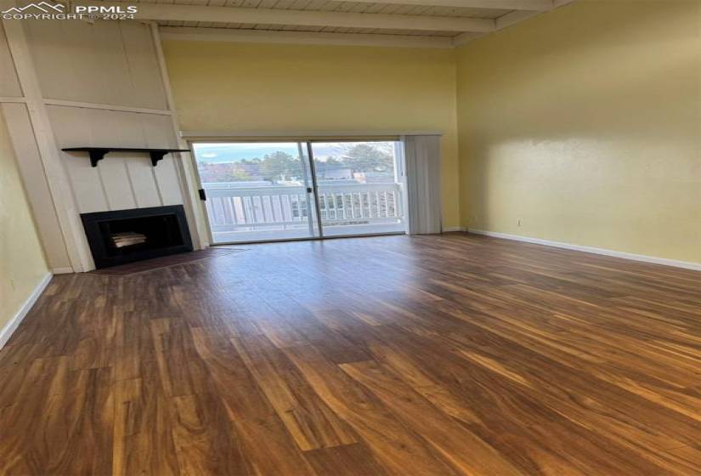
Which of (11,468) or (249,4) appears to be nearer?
(11,468)

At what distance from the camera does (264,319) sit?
2529mm

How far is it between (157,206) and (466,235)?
4811 millimetres

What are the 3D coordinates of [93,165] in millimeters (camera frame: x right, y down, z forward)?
(-3161, -895, 4355)

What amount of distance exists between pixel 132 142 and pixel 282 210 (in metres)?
2.48

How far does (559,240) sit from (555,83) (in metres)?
1.95

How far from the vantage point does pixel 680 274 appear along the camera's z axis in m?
3.17

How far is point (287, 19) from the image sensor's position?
4.50 metres

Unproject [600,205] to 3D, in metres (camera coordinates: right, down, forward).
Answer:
(2.87, -0.38, 4.05)

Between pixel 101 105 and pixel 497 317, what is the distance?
508cm

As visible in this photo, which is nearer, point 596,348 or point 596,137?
point 596,348

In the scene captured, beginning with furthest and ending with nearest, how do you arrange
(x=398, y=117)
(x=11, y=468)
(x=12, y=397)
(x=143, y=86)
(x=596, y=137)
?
(x=398, y=117) > (x=143, y=86) > (x=596, y=137) > (x=12, y=397) > (x=11, y=468)

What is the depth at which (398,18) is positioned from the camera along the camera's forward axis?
4.88 metres

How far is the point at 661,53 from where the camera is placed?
334 cm

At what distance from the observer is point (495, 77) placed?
5.24m

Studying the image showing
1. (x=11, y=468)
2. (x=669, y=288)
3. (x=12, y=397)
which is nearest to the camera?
(x=11, y=468)

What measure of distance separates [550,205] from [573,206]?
32 cm

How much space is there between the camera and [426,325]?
2279mm

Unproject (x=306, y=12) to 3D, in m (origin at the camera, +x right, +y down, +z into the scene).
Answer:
(-0.56, -2.88, 4.51)

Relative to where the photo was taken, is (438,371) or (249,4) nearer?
(438,371)

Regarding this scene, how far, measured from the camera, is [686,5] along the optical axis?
3.12m

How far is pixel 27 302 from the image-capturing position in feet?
9.73

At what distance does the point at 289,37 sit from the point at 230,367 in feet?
16.5
